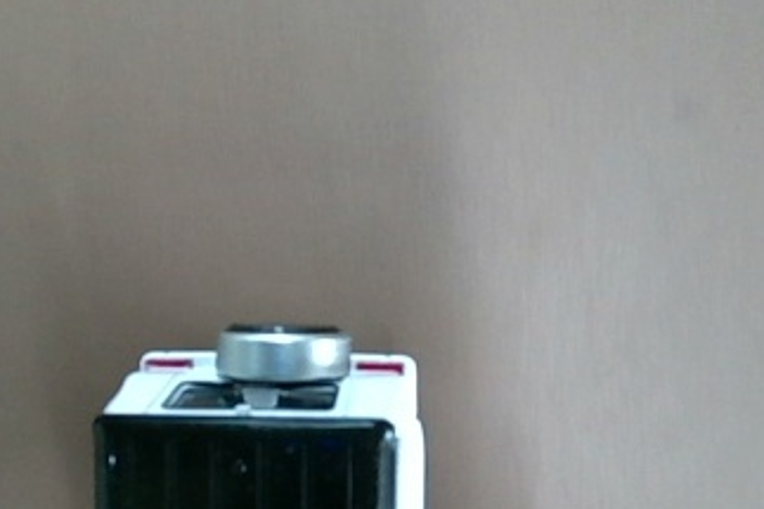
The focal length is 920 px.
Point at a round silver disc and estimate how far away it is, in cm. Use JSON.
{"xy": [256, 353], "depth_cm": 13.3}
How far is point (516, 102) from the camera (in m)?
0.166
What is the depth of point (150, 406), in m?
0.126
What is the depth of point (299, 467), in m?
0.121
